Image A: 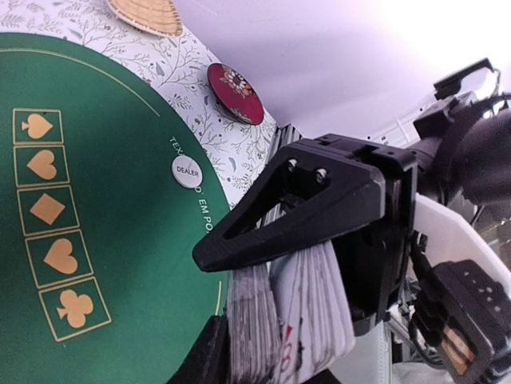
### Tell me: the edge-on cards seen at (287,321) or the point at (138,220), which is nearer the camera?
edge-on cards seen at (287,321)

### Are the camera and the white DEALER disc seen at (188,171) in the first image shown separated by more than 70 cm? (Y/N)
N.

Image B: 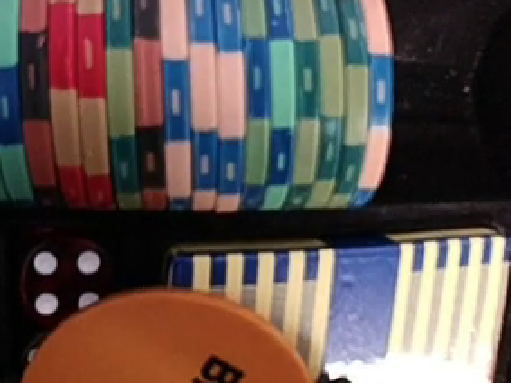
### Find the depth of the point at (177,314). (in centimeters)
8.9

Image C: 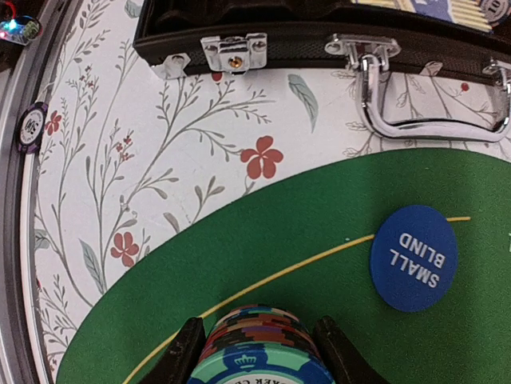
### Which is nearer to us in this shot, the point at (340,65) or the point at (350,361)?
point at (350,361)

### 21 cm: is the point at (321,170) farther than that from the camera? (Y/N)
N.

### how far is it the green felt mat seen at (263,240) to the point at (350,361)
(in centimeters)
6.2

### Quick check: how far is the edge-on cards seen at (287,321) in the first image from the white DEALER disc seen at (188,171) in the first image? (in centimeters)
29.7

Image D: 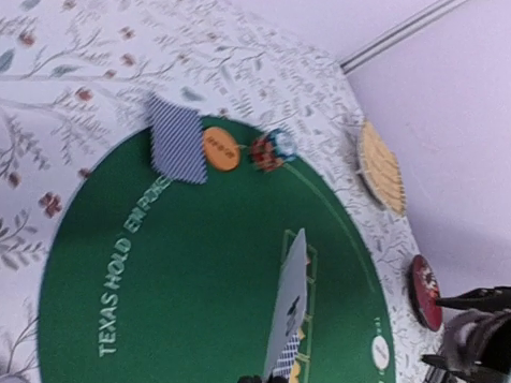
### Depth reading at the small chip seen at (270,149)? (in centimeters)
38.7

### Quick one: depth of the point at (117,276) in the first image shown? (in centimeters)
22.3

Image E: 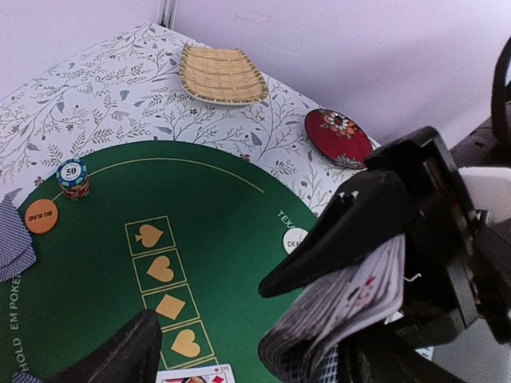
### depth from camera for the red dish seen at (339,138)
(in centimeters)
52.5

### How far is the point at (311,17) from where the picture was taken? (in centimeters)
51.3

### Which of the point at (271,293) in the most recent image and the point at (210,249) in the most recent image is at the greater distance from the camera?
point at (210,249) in the most recent image

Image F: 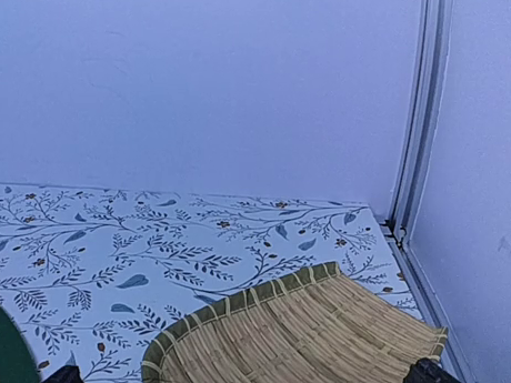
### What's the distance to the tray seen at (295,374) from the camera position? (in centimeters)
25.0

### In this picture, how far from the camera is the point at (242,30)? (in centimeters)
43.7

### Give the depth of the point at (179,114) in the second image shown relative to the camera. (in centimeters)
7.3

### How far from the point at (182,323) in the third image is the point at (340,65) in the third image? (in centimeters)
14.4

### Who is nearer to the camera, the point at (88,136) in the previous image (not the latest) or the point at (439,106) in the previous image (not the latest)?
point at (88,136) in the previous image (not the latest)

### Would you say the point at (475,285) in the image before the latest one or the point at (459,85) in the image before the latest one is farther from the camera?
point at (459,85) in the image before the latest one

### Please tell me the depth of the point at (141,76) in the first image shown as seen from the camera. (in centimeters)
36.5

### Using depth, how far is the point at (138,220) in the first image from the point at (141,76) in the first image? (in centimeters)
23.1

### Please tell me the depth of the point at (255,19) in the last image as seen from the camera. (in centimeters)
43.0

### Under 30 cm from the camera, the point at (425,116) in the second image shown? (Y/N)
Y.

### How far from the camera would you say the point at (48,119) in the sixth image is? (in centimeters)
48.5

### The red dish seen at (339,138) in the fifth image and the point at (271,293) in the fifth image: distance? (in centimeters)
46.5

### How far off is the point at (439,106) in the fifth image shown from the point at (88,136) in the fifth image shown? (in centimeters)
69.7

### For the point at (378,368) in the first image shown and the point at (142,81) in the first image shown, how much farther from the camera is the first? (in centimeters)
17.1

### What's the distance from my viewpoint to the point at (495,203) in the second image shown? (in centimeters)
11.5

